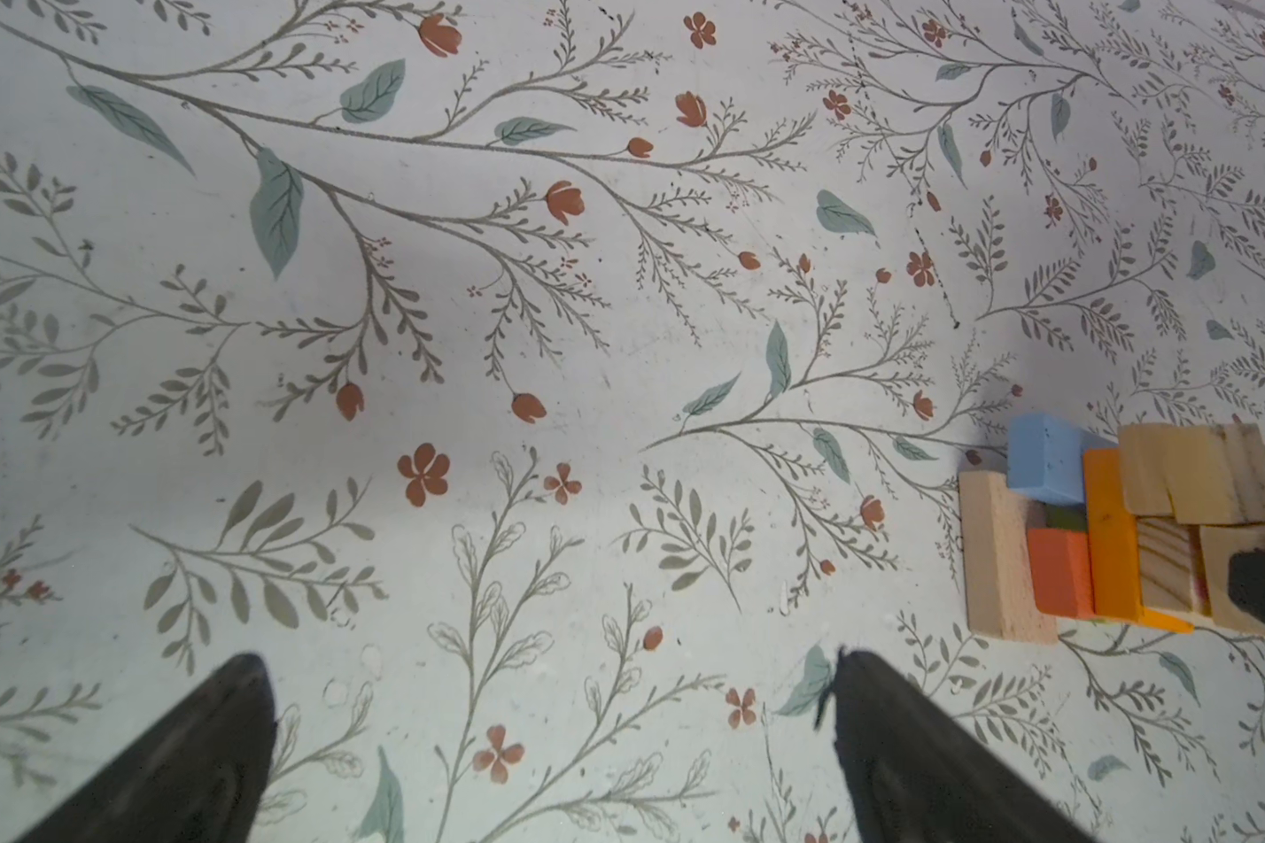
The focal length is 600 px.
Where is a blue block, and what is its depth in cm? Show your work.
Position in the image: (1044, 446)
Edges: (1032, 499), (1067, 421)
Size in the image = sqrt((1067 - 1032)^2 + (499 - 421)^2) = 85 px
Actual size ≈ 3.3 cm
Distance = focal length * actual size / size in the image = 600 * 3.3 / 85 = 23.3 cm
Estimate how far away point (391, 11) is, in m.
0.221
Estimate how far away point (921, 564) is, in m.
0.238
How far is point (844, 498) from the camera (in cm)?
23.4
